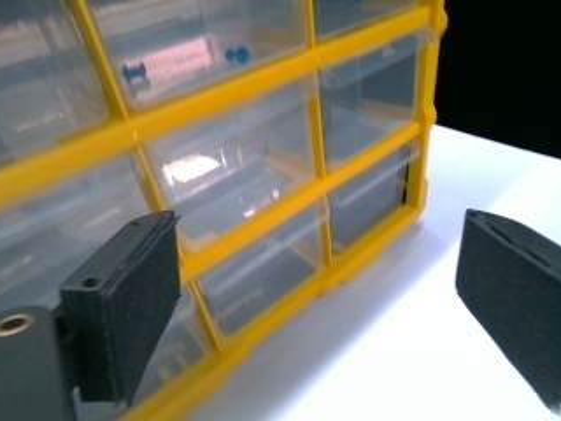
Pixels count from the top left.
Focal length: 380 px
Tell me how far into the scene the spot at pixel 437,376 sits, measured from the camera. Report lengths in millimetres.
Around 278 mm.

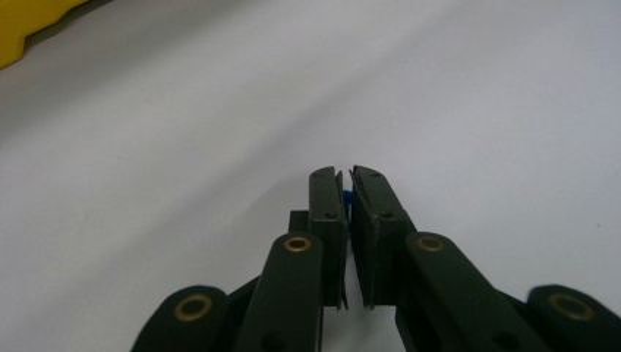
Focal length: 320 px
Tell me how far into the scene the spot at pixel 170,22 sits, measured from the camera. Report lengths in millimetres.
Around 158 mm.

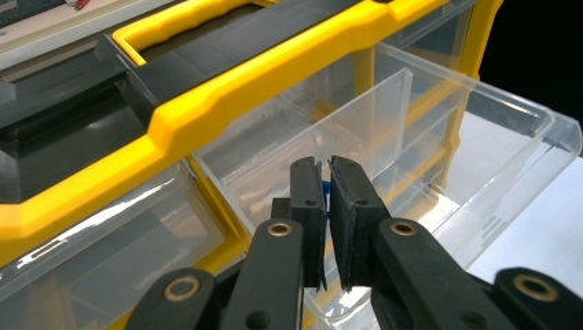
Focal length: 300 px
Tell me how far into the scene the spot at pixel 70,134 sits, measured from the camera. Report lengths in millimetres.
Around 137 mm.

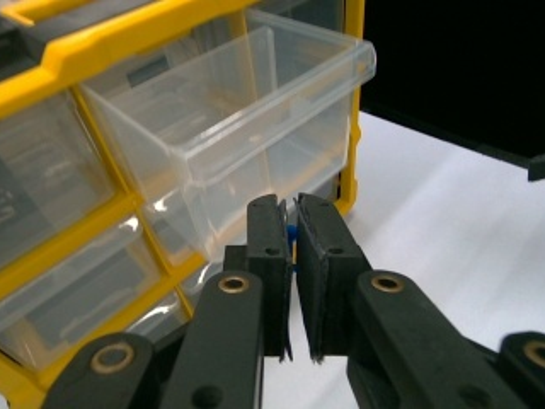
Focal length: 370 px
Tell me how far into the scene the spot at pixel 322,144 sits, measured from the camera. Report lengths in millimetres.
Around 224 mm.

